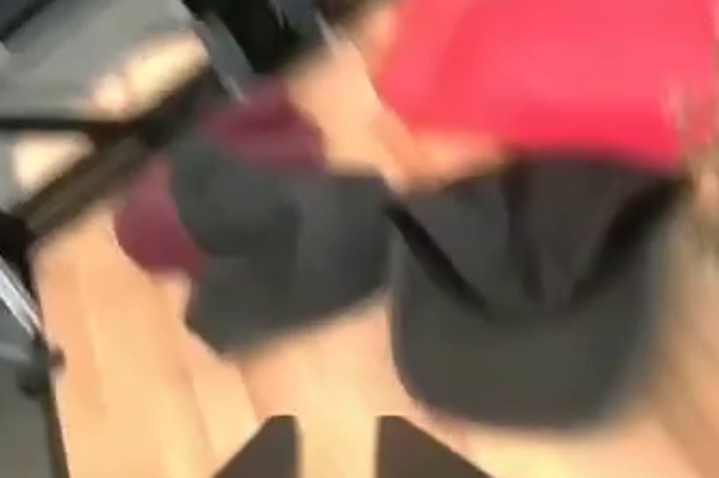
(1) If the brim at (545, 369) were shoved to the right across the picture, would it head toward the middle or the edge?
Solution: The edge.
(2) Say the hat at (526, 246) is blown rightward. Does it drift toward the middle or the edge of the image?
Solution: The edge.
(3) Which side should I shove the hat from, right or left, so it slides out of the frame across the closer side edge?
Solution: Left.
